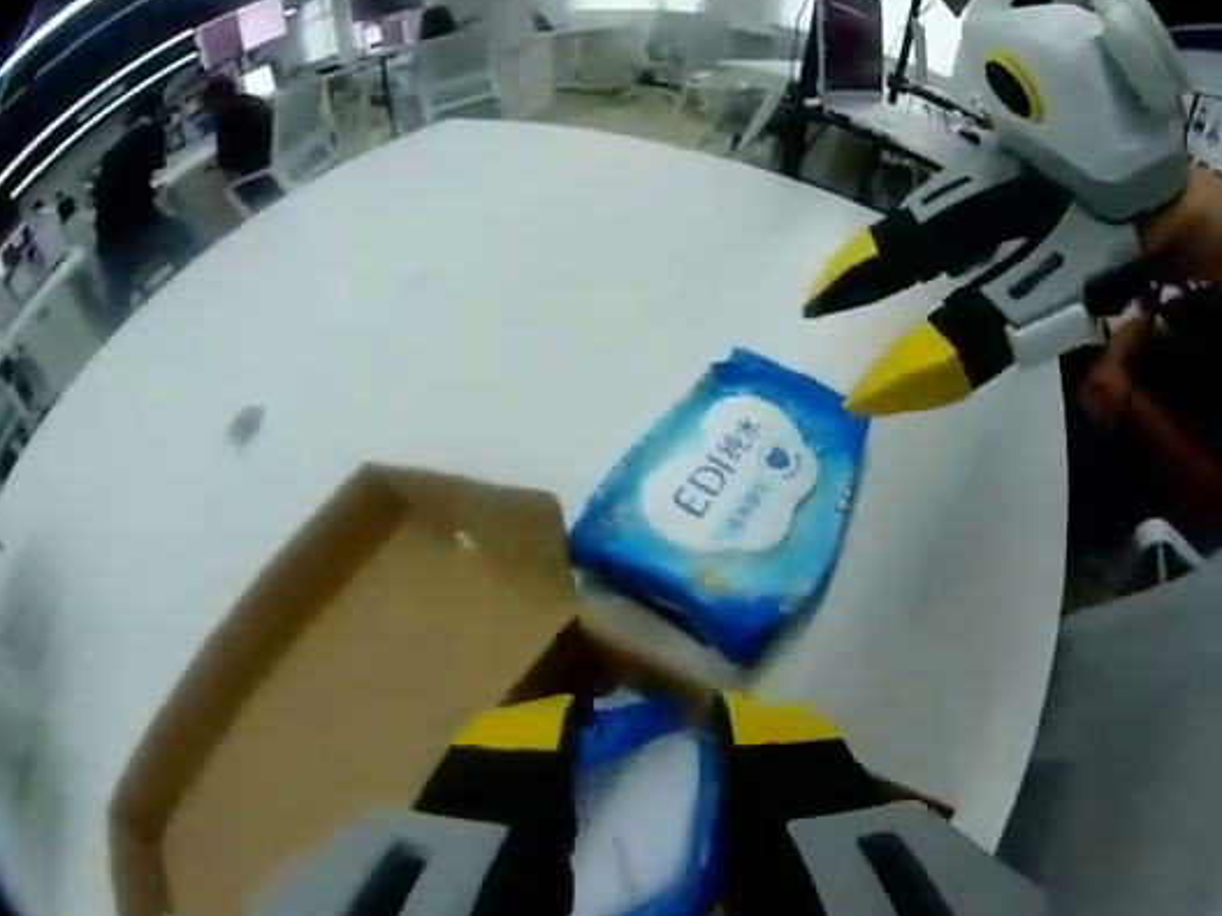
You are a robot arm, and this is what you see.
Tell me how wide the white cloud-shaped label at pixel (731, 490) is.
=> Probably around 0.072 m.
What's the camera's distance to the box at pixel (381, 606)?
=> About 0.206 m.
